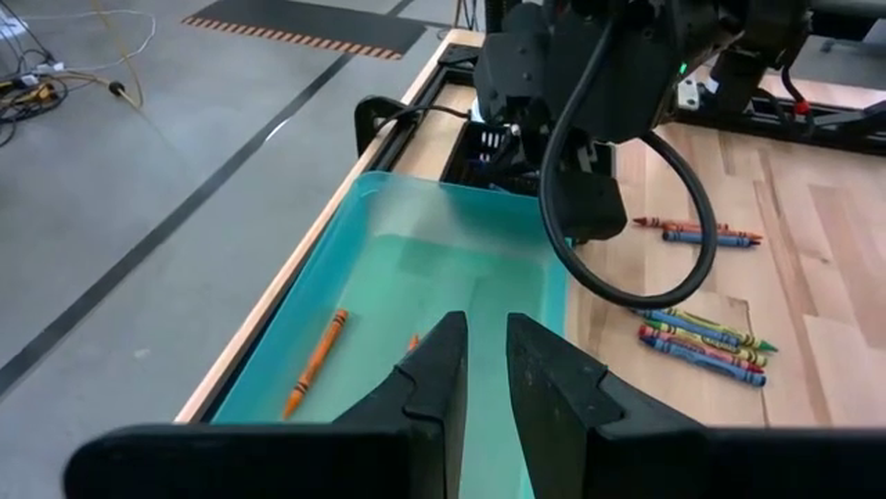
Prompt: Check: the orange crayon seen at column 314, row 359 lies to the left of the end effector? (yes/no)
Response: yes

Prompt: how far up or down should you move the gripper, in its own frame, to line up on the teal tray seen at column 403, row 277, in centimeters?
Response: down 10.0

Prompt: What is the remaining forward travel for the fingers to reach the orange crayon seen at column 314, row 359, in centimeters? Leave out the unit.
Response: 18.9

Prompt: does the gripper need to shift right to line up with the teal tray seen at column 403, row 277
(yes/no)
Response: no

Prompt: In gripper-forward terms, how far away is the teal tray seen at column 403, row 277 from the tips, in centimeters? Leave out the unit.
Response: 27.0

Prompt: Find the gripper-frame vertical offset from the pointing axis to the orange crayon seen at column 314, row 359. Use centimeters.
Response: down 13.2

